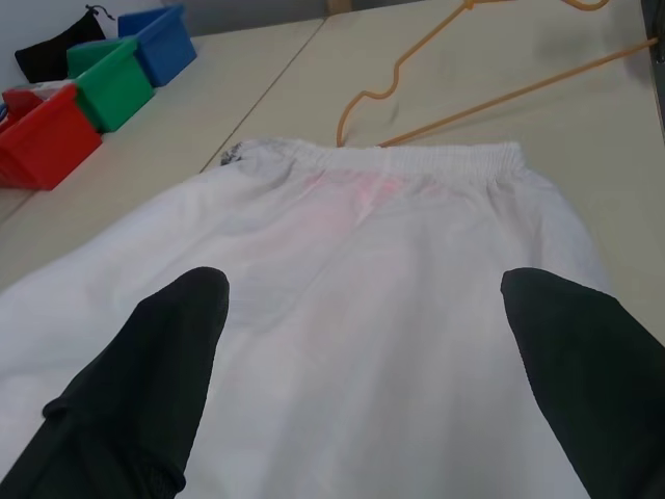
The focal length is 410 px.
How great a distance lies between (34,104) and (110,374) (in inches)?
24.35

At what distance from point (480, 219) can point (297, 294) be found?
0.418 feet

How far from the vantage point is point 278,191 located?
310 mm

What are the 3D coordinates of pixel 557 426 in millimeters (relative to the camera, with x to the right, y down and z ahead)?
(43, 33, 77)

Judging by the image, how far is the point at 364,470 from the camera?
17.2 centimetres

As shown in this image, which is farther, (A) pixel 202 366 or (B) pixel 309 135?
(B) pixel 309 135

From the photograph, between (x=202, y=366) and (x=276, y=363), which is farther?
(x=276, y=363)

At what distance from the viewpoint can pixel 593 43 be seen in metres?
0.38

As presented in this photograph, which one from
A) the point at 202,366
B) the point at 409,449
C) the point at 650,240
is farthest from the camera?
the point at 650,240

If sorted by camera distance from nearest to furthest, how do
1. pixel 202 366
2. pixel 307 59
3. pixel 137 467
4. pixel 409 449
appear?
pixel 137 467, pixel 202 366, pixel 409 449, pixel 307 59

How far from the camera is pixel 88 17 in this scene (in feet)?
2.20

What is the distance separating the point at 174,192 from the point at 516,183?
0.836 ft

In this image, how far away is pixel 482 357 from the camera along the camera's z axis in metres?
0.20

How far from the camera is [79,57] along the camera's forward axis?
61.4 centimetres

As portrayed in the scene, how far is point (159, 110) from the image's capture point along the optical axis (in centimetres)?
56.2

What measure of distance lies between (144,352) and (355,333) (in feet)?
0.52

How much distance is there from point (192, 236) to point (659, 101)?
367 millimetres

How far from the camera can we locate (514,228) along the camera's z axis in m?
0.25

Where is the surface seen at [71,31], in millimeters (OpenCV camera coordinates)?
(-416, -355, 648)

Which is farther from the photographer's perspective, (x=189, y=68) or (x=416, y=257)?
(x=189, y=68)

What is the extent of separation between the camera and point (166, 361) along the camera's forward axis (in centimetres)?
7.0

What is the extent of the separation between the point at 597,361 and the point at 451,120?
1.060 feet

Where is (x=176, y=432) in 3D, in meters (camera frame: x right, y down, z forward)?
(-0.026, 0.031, 0.069)
